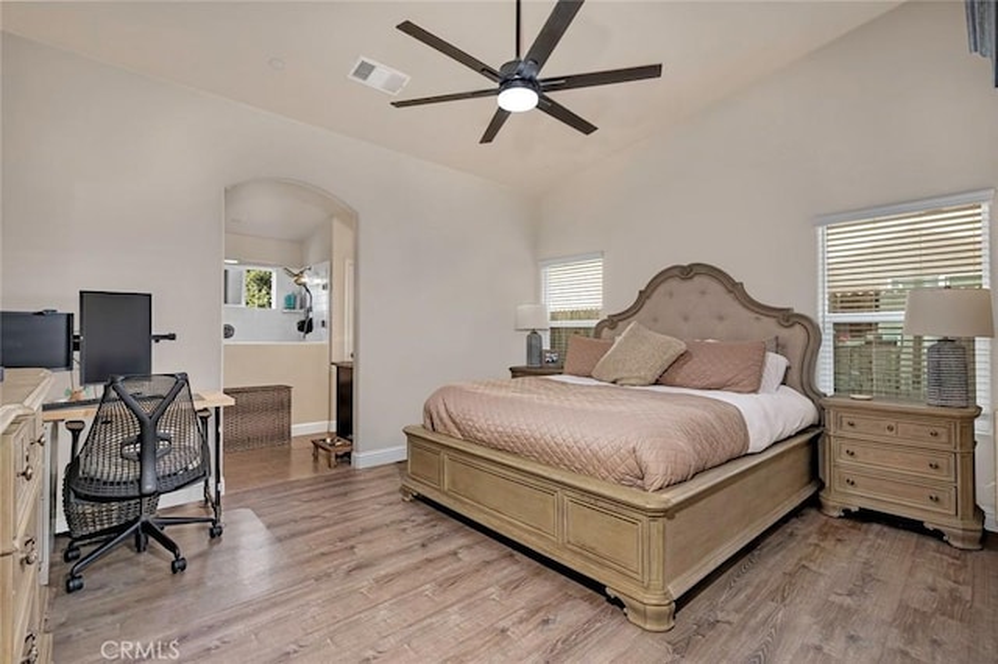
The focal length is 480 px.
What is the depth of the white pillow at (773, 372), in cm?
352.9
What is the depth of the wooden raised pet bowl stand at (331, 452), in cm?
432.8
